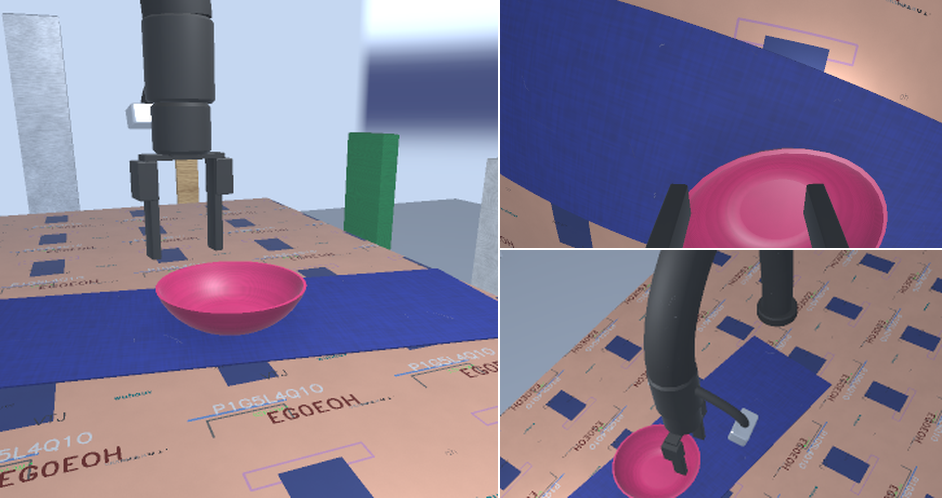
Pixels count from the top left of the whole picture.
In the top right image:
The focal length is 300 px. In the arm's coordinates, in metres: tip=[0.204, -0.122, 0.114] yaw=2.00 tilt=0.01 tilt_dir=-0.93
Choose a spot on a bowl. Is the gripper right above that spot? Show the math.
Bowl: at (769, 226)
Where the gripper would land: (747, 162)
Gap right in the image ≈ 0.017 m
Gap up in the image ≈ -0.073 m
Image right, in the arm's axes = (cos(yaw), sin(yaw)) = (cos(2.00), sin(2.00)) = (-0.416, 0.909)
Image up, in the arm's axes = (-sin(yaw), cos(yaw)) = (-0.909, -0.416)
Move = gap right × image right + gap up × image up = 0.017 × (-0.416, 0.909) + (-0.073) × (-0.909, -0.416) = (0.059, 0.046) m
Goal = tip + move = (0.204, -0.122) + (0.059, 0.046) = (0.263, -0.076) m
Length of the move = √(0.059² + 0.046²) = 0.075 m
Lined up (within 0.02 m)? 0.075 ≥ 0.02, so no
